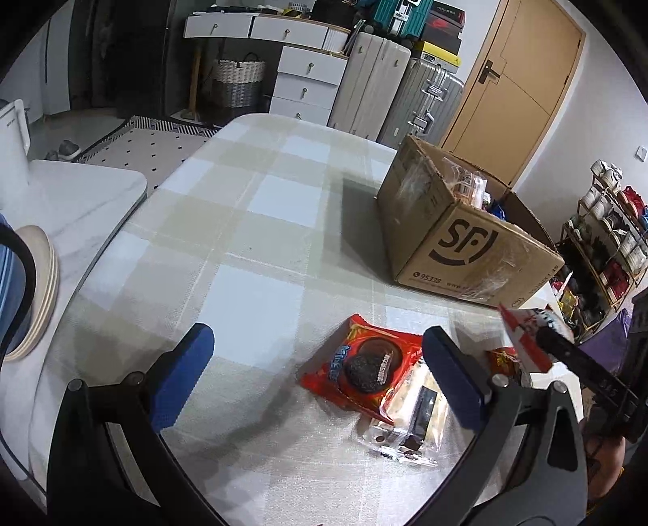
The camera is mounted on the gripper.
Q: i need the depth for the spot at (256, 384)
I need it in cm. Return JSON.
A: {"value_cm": 17.2}
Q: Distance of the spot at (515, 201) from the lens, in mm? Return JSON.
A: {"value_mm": 323}
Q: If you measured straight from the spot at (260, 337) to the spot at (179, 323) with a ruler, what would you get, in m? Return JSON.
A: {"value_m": 0.071}
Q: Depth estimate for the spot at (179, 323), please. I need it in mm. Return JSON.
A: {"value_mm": 183}
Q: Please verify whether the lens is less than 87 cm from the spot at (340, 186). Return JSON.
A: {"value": true}
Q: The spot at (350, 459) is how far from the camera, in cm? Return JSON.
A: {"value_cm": 14.5}
